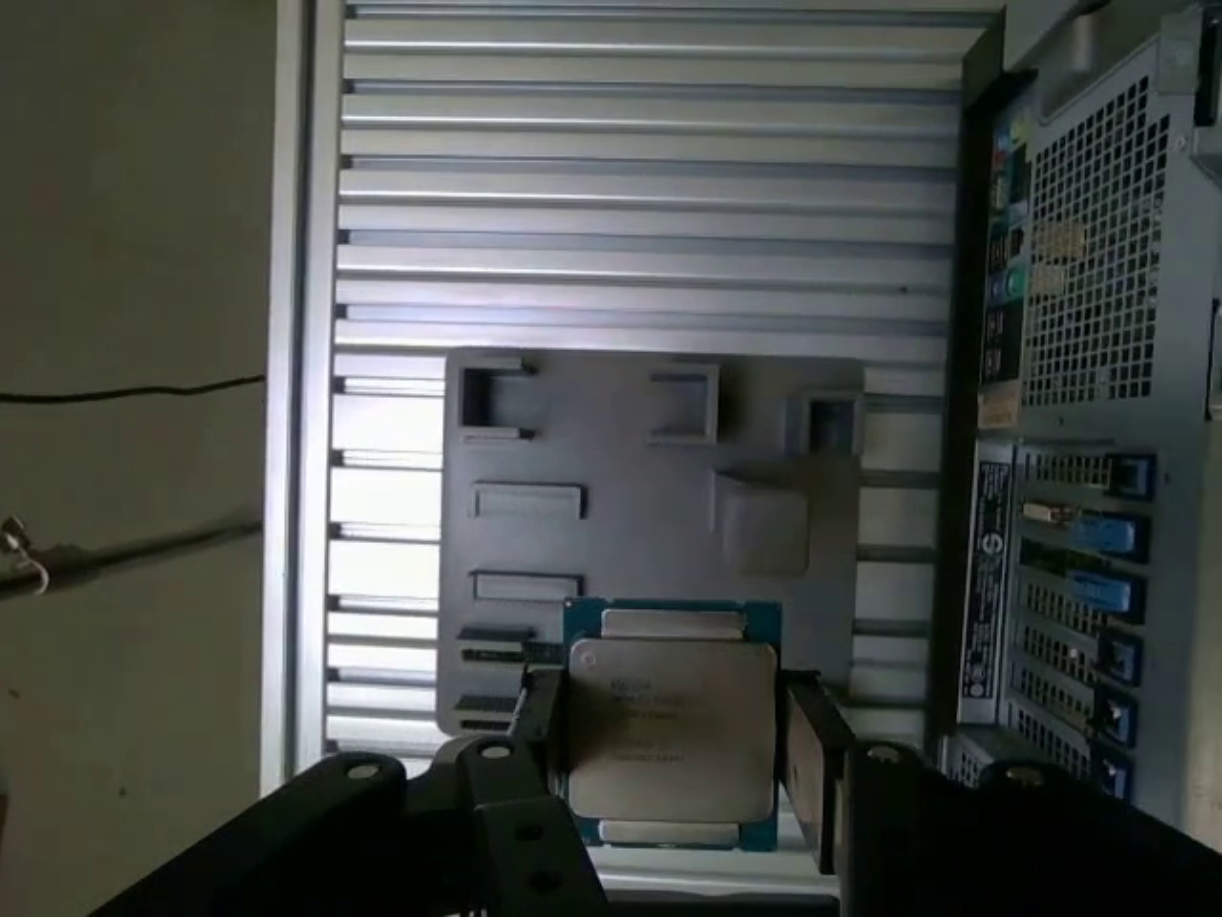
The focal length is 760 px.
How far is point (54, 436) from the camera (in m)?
1.25
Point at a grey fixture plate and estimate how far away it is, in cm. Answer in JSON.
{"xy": [631, 488], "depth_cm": 39.4}
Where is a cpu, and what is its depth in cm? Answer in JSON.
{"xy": [669, 709], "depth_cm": 15.6}
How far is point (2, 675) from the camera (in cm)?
128.1
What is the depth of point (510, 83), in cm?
39.7
